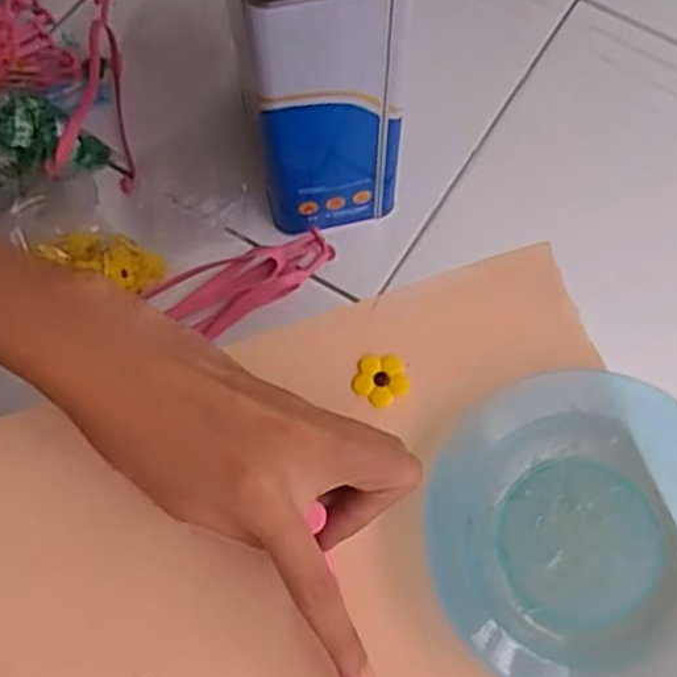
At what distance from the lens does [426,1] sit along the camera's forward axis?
776mm

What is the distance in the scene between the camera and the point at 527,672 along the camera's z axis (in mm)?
279

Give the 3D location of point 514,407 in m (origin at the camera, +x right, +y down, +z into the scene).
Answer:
(0.072, 0.028, 0.310)

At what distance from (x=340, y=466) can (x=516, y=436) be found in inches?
3.42

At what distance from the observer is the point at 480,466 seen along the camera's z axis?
304 mm

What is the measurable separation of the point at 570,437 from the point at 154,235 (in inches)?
16.11

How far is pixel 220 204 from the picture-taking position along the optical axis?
61.5 centimetres

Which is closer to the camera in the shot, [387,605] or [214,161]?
[387,605]

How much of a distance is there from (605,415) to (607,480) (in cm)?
2.7

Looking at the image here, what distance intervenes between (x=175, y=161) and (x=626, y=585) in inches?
20.45

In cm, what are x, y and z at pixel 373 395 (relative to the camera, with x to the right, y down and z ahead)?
(1.6, 2.5, 33.5)

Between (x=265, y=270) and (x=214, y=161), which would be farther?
(x=214, y=161)

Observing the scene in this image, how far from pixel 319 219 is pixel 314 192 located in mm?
31

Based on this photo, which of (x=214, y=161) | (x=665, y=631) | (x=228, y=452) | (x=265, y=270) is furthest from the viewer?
(x=214, y=161)

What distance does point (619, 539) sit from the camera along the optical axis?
0.306 meters

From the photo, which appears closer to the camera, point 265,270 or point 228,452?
point 228,452

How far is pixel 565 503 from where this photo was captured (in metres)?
0.312

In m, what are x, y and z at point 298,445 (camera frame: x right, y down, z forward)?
(-0.014, 0.037, 0.263)

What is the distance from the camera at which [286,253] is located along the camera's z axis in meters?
0.605

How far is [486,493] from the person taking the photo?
30.5cm

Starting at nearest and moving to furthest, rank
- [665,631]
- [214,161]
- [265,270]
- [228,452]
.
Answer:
[228,452]
[665,631]
[265,270]
[214,161]

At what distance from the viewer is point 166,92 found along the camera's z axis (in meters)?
0.670

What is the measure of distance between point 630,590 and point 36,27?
2.043ft
